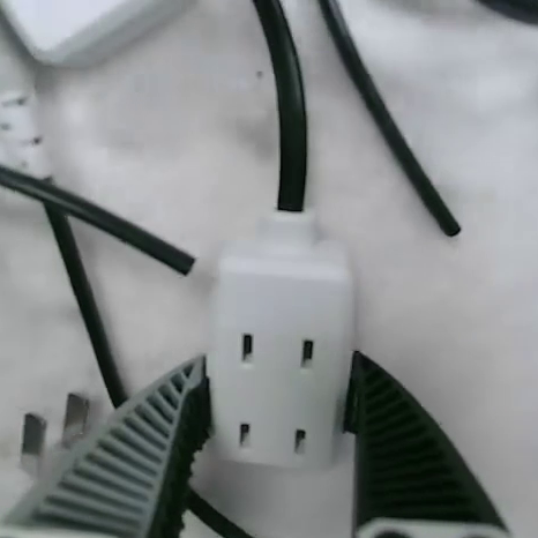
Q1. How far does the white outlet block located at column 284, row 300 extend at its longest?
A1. 5.5 centimetres

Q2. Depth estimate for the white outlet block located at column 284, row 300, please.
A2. 10.2 centimetres

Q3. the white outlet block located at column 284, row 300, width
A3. 2.8 centimetres

